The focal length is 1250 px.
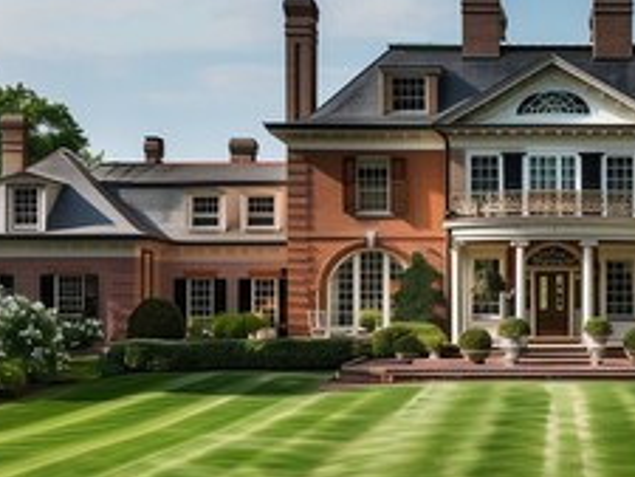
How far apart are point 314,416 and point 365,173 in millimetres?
18854

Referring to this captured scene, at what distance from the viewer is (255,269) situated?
44.4m

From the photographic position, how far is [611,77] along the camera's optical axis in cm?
3953

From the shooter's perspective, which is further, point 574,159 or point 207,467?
point 574,159

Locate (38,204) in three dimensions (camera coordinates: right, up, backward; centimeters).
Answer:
(-910, 113, -4414)

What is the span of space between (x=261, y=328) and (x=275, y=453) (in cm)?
2458

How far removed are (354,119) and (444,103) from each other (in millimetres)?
2926

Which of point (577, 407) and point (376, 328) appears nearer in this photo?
point (577, 407)

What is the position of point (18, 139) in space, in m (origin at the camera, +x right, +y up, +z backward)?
(-10.77, 3.65, -48.92)

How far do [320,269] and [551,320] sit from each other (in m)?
7.44

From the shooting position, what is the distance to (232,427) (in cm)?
1991

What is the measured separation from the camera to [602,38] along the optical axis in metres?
40.2

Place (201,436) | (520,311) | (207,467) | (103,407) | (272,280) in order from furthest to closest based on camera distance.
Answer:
1. (272,280)
2. (520,311)
3. (103,407)
4. (201,436)
5. (207,467)

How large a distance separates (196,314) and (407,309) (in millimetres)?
10056

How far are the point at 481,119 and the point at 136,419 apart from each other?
18822mm

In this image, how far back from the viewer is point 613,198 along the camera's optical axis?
3677 centimetres

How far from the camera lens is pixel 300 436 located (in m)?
18.6

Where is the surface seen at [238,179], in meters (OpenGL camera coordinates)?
(-2.71, 2.11, -45.78)

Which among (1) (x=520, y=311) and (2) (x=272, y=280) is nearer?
(1) (x=520, y=311)

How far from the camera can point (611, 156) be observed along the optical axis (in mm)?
36970

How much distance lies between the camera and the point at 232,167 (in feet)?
155

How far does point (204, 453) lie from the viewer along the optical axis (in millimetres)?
16820

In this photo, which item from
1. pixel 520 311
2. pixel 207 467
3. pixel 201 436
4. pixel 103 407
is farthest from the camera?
pixel 520 311
